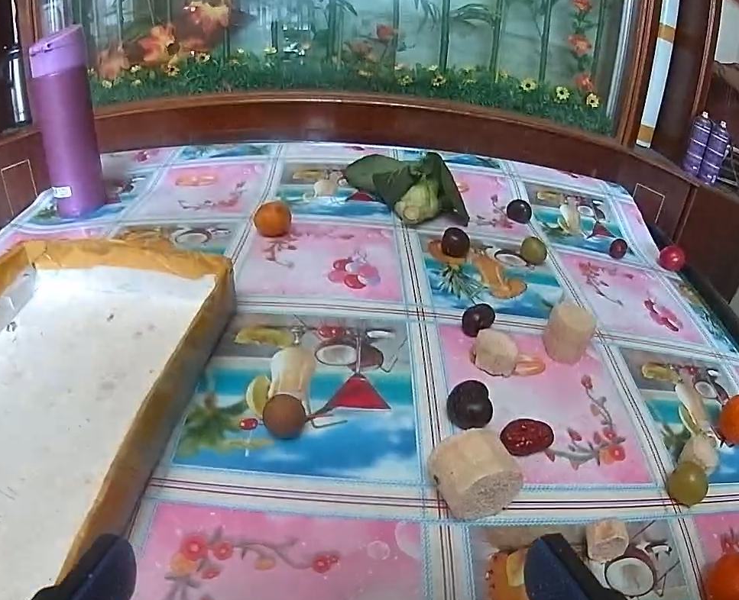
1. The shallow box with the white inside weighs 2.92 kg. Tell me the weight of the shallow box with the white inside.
2.92 kg
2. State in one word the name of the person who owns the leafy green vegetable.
Unknown
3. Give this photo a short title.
Fruit on a Patterned Tablecloth
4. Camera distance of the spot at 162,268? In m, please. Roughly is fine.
The spot at 162,268 sits about 0.30 meters away.
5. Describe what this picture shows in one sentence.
Various fruits, pale cut chunks and a leafy green vegetable are scattered on a table with a colourful patterned cover, beside a shallow white-lined box and a purple bottle.
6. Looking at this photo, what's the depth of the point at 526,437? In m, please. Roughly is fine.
It's roughly 0.23 meters from the lens.
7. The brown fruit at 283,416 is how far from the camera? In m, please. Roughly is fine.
Maybe 0.22 meters.
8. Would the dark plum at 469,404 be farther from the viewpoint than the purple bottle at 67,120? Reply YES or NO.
NO.
